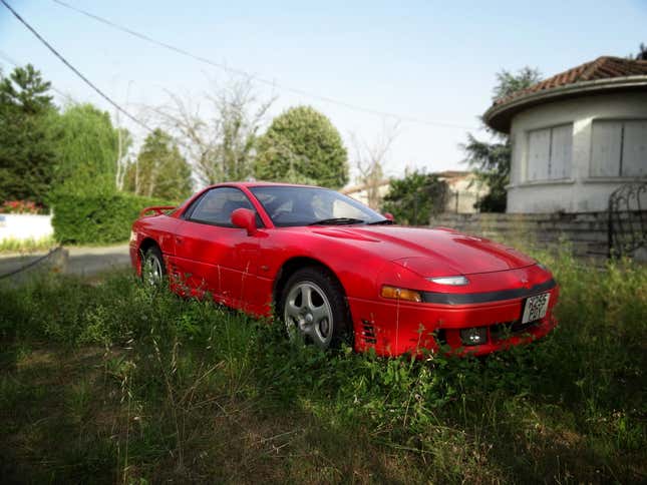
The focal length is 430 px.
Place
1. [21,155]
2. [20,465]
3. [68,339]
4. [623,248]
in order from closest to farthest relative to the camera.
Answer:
[20,465], [68,339], [623,248], [21,155]

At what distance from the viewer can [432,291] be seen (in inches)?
92.4

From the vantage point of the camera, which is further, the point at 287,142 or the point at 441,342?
the point at 287,142

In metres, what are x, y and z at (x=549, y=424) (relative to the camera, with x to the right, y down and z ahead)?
(1.12, 0.90, 2.13)

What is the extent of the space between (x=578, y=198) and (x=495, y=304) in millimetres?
8591

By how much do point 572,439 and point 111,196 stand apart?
15764 millimetres

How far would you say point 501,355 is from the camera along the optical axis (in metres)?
2.58

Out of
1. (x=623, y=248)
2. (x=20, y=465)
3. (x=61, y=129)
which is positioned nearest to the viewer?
(x=20, y=465)

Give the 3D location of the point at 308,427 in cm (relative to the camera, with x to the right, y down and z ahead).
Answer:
(-7, 88, 204)

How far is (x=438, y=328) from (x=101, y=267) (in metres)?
8.09

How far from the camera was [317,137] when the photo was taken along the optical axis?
34.0 metres

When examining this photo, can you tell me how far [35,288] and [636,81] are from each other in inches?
426

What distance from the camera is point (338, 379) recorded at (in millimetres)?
2334

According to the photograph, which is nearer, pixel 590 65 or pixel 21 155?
pixel 590 65

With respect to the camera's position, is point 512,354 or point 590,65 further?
point 590,65

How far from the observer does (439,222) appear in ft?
35.0

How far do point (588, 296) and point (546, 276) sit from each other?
6.01ft

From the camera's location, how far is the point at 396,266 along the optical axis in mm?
2463

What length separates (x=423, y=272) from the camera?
242 centimetres

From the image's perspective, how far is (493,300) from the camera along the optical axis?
244 centimetres

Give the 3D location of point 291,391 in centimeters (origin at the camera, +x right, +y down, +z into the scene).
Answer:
(-17, 80, 231)

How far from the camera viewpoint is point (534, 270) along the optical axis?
2916 millimetres

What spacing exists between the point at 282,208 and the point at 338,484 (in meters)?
2.33
